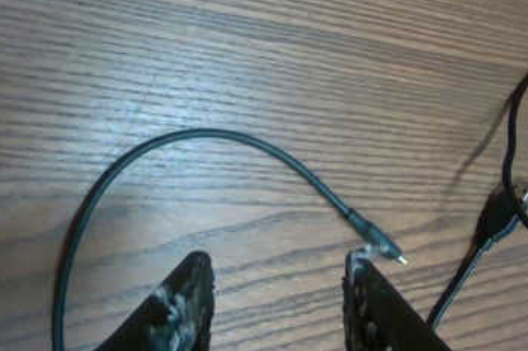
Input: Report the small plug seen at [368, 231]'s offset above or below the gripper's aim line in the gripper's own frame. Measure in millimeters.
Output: Down 96 mm.
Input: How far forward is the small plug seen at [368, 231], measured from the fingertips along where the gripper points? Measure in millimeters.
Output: 127 mm.
